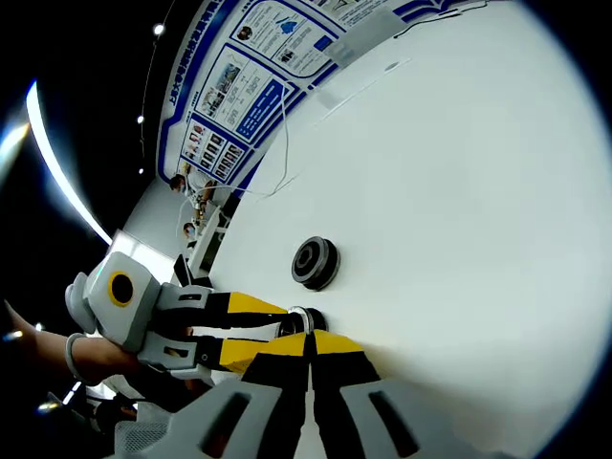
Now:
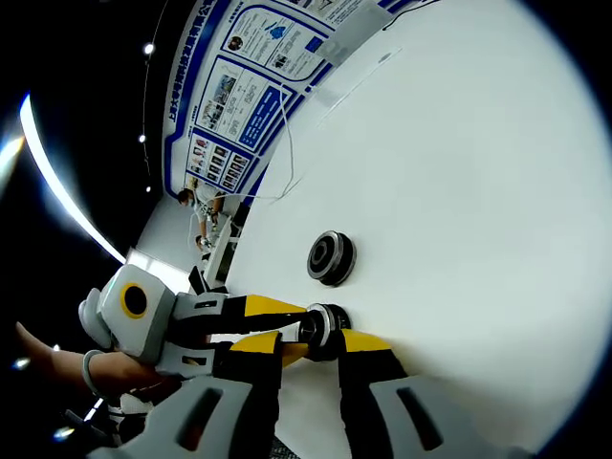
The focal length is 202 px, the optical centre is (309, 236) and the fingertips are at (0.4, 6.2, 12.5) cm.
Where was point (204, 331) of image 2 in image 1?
[186, 323]
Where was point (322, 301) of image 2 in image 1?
[303, 305]
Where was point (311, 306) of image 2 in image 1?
[292, 308]
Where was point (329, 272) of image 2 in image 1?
[313, 276]
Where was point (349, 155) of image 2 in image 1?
[343, 162]
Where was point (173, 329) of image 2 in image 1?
[156, 319]
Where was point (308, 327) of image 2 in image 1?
[288, 328]
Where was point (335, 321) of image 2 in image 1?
[314, 324]
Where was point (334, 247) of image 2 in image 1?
[319, 252]
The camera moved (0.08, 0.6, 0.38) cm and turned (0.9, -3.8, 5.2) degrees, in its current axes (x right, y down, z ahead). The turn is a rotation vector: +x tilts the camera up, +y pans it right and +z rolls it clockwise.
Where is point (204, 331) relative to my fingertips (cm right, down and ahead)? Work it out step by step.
Match in image 1: (186, 323)
Lens distortion: too large to triangulate
Depth by eye ≈ 14.7 cm
Right of the camera ≈ -9.3 cm
Down from the camera ≈ 8.4 cm
Offset = (right, down, depth) - fingertips = (-9.3, 8.4, 14.7) - (0.4, 6.2, 12.5) = (-9.7, 2.2, 2.2) cm
Between the fingers? no
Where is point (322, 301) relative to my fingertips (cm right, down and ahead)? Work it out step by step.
Match in image 1: (303, 305)
Lens distortion: small
Corrected for the turn = (303, 305) rotated by (-0.9, 3.8, -5.2) degrees = (323, 308)
Disparity in y = 308 - 301 = 7 px, too small to triangulate
Depth by eye ≈ 16.7 cm
Right of the camera ≈ 1.1 cm
Down from the camera ≈ 5.6 cm
Offset = (right, down, depth) - fingertips = (1.1, 5.6, 16.7) - (0.4, 6.2, 12.5) = (0.7, -0.6, 4.2) cm
Between the fingers? no
